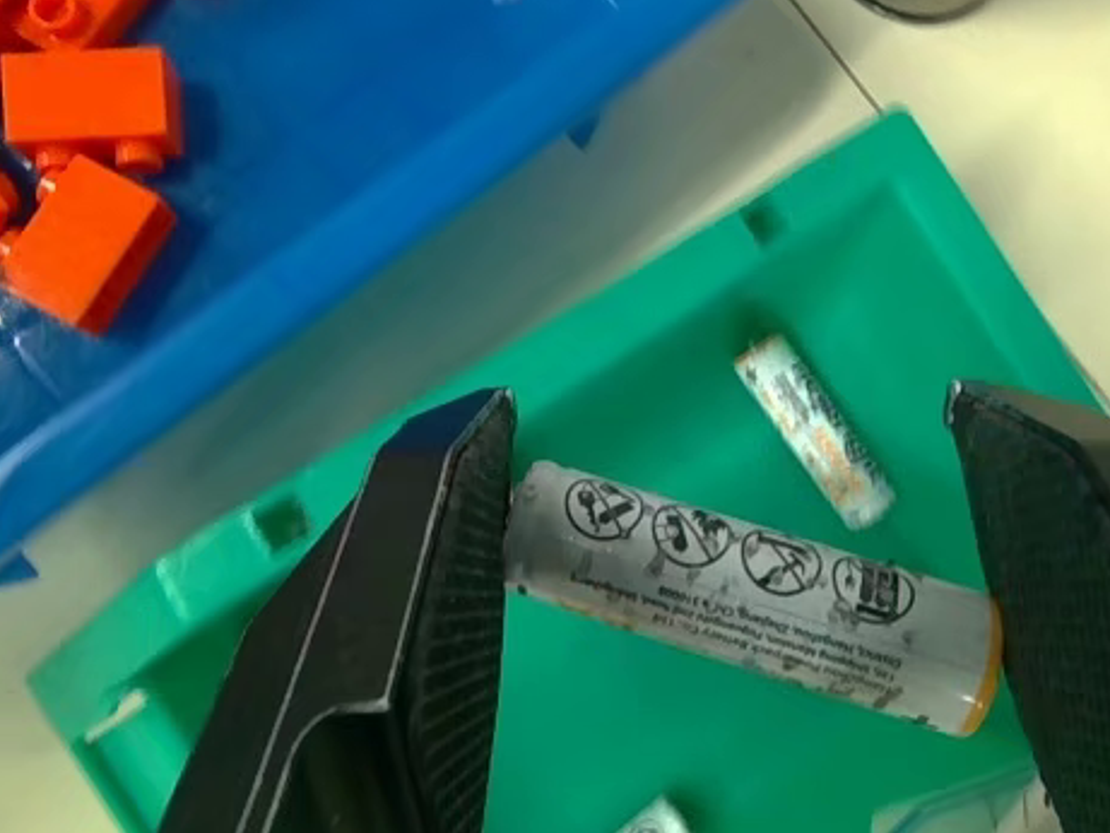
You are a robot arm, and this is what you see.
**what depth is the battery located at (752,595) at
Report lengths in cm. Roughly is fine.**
10 centimeters

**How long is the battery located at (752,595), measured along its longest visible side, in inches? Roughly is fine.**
2 inches

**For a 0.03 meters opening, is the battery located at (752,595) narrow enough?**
yes

